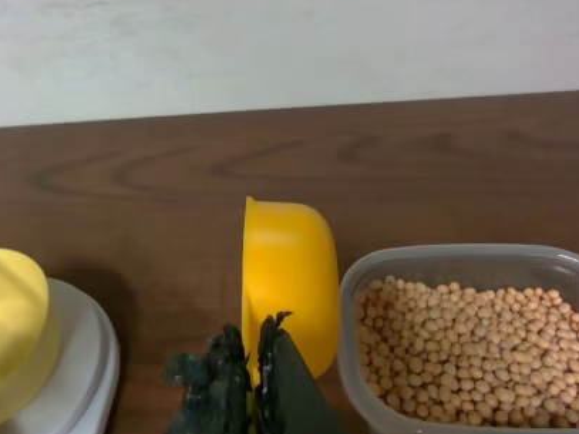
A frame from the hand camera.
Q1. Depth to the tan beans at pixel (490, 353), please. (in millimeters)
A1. Approximately 269 millimeters.

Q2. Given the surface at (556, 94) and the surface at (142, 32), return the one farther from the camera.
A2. The surface at (556, 94).

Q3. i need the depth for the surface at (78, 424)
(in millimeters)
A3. Approximately 271 millimeters.

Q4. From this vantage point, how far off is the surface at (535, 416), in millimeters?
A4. Approximately 246 millimeters.

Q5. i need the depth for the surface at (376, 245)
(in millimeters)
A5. Approximately 401 millimeters.

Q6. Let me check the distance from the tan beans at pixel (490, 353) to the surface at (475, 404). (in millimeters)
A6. Approximately 34 millimeters.

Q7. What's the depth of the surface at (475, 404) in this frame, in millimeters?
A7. Approximately 247 millimeters.

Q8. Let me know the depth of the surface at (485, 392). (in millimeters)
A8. Approximately 251 millimeters.

